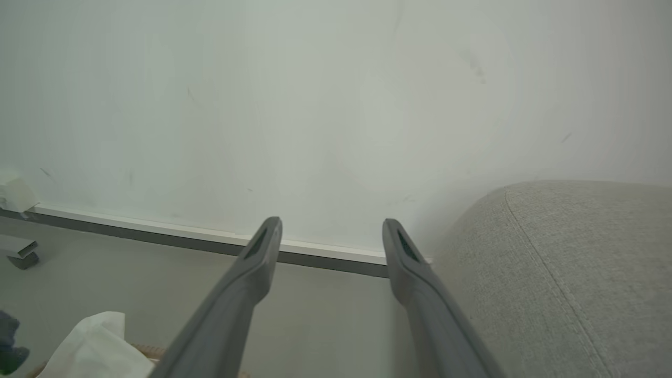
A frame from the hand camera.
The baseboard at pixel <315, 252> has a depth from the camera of 22 in.
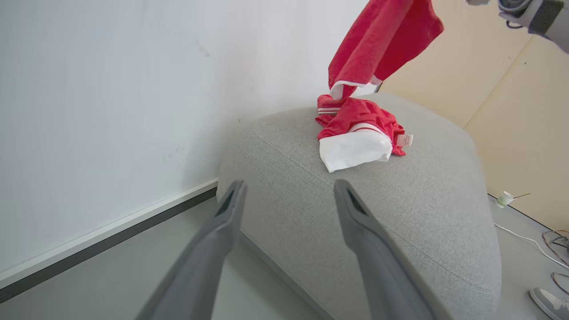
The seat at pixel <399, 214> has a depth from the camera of 14 in.
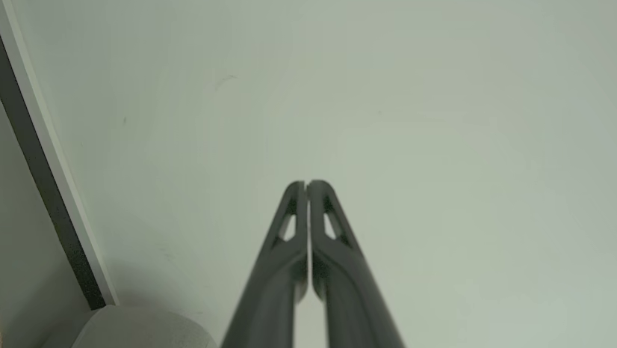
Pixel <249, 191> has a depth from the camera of 26 in.
